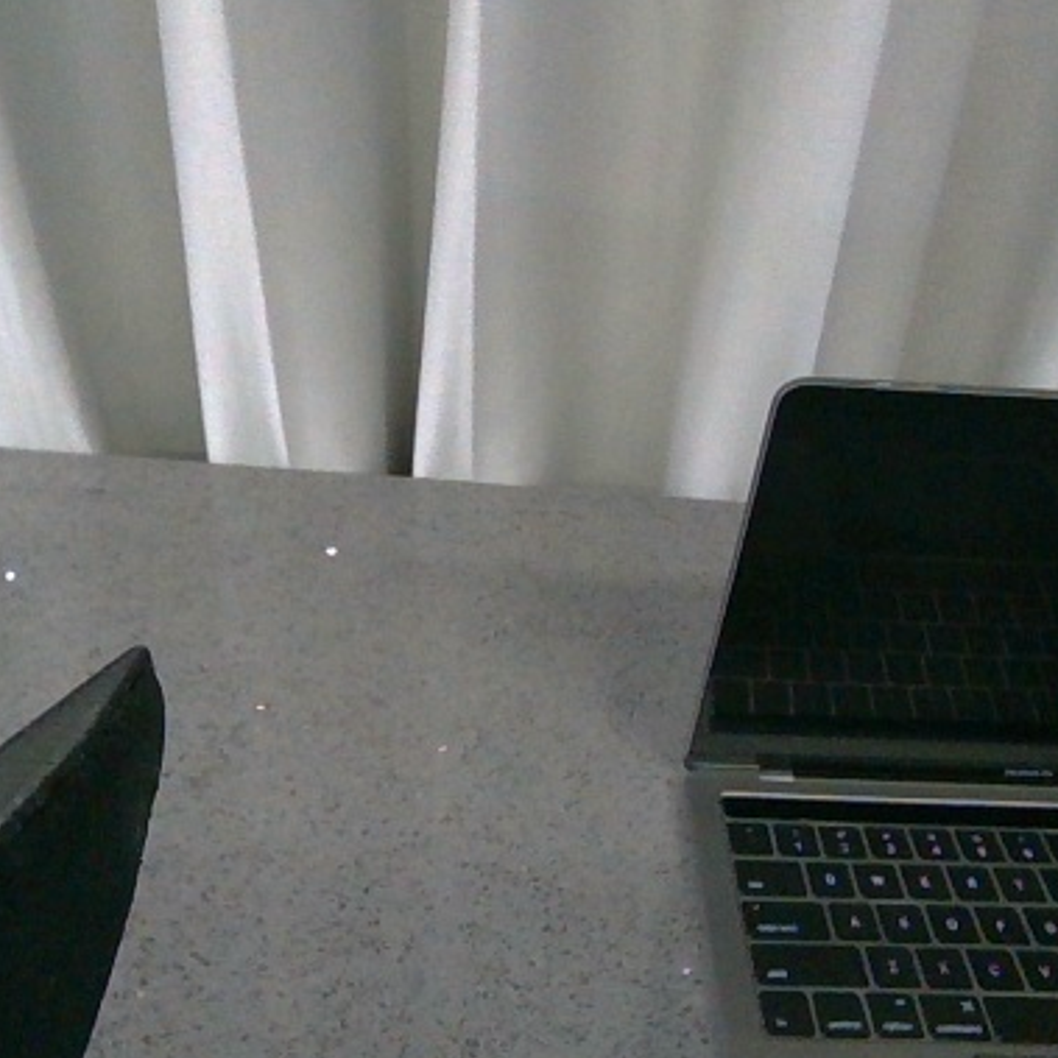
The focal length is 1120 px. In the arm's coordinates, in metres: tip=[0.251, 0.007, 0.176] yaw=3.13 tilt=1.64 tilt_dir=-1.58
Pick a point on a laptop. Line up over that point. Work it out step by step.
Laptop: pixel (933, 917)
Going straight down, the gripper lands: below the image
Error right in the image ≈ 0.160 m
Error up in the image ≈ 0.223 m
Image right, in the arm's axes = (cos(yaw), sin(yaw)) = (cos(3.13), sin(3.13)) = (-1.000, 0.012)
Image up, in the arm's axes = (-sin(yaw), cos(yaw)) = (-0.012, -1.000)
Move = error right × image right + error up × image up = 0.160 × (-1.000, 0.012) + 0.223 × (-0.012, -1.000) = (-0.163, -0.221) m
Target = tip + move = (0.251, 0.007) + (-0.163, -0.221) = (0.088, -0.214) m
Length of the move = √((-0.163)² + (-0.221)²) = 0.275 m
Already lined up (within 0.02 m)? 0.275 ≥ 0.02, so no
